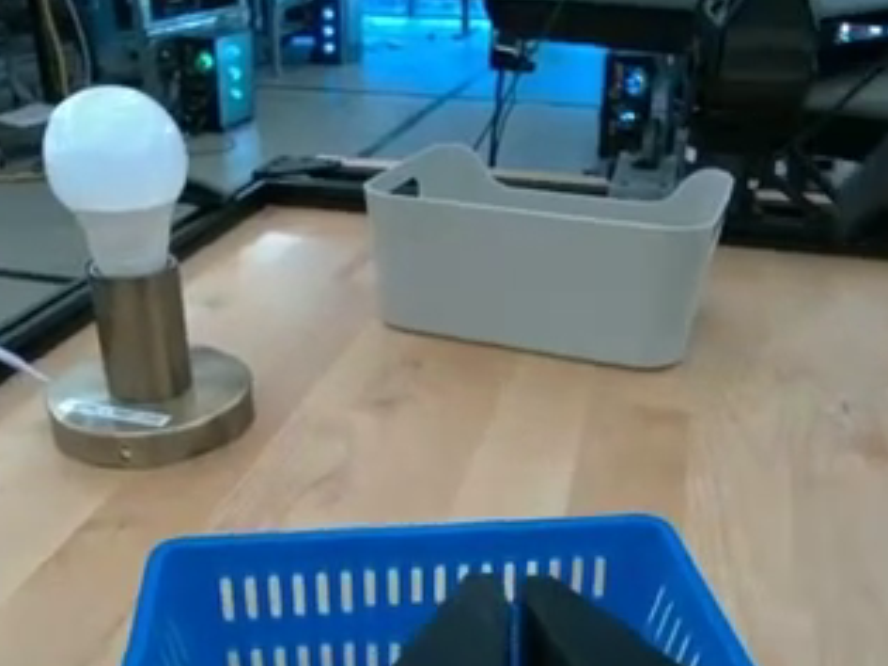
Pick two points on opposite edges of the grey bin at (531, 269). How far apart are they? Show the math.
Real span ≈ 18.2 cm
Edge pixels: (374, 239), (705, 271)
Span in pixels = √((705 - 374)² + (271 - 239)²) = 333 px
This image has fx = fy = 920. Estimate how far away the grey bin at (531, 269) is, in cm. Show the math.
Depth = focal length · real span / span in pixels = 920 · 18.2 / 333 = 50.3 cm
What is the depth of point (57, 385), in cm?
44.1
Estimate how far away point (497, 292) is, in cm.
50.6
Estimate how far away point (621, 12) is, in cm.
102.5
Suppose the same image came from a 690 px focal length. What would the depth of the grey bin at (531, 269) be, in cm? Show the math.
Depth = focal length · real span / span in pixels = 690 · 18.2 / 333 = 37.7 cm
